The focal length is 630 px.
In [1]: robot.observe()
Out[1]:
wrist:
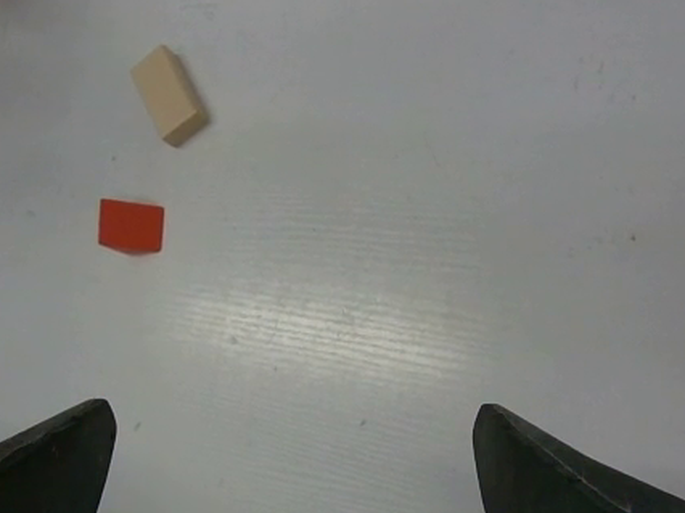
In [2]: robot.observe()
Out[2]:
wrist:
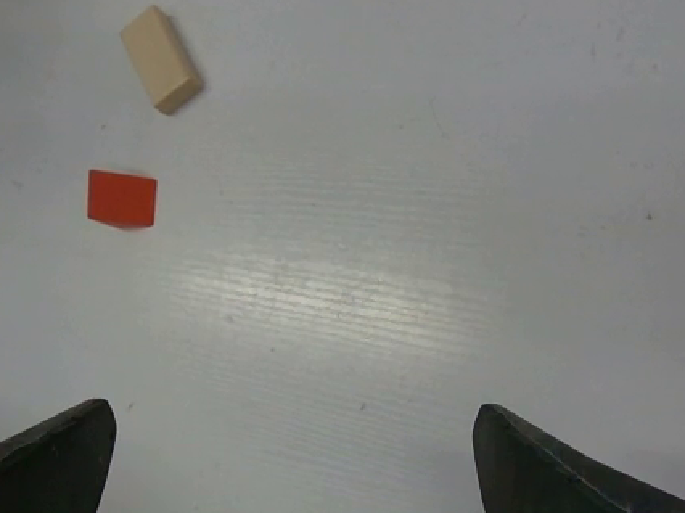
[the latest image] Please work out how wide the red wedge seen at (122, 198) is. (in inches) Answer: 1.5in
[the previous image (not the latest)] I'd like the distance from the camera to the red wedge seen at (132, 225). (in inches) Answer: 15.3in
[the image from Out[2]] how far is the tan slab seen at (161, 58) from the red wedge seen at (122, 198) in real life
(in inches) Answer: 3.3in
